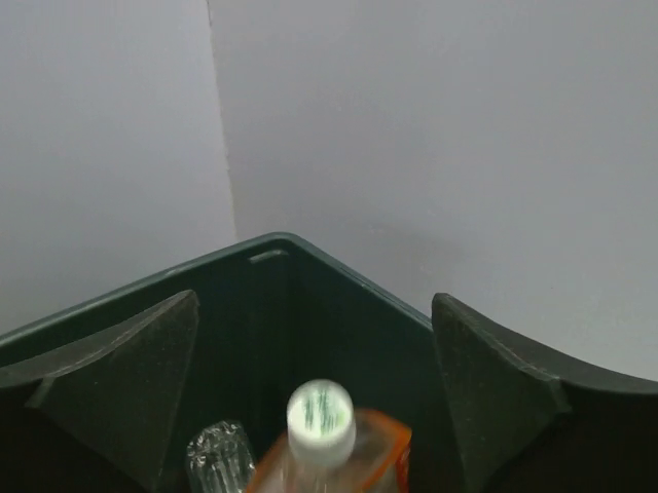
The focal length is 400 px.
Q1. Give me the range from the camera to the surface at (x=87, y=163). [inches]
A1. 13.9

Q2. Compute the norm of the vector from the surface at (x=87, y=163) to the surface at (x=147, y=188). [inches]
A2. 2.7

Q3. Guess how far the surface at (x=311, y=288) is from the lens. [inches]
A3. 14.5

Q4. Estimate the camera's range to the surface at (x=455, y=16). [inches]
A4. 12.5

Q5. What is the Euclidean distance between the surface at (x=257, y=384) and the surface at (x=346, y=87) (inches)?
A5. 12.5

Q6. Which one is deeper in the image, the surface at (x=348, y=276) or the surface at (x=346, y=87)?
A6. surface at (x=346, y=87)

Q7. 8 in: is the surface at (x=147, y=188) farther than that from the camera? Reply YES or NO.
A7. YES

